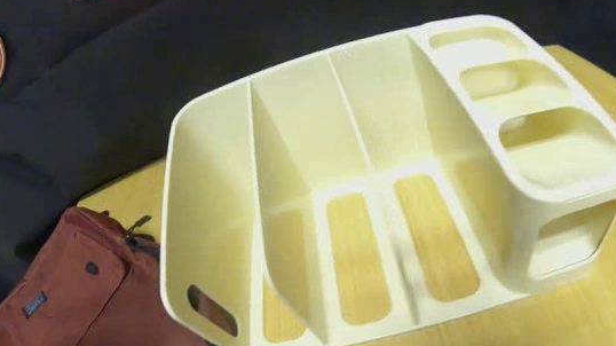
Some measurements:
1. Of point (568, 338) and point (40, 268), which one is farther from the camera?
Point (40, 268).
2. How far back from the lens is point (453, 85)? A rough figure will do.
~10 inches.
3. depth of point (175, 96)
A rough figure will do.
~22 inches.
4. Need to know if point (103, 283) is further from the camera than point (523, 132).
Yes.
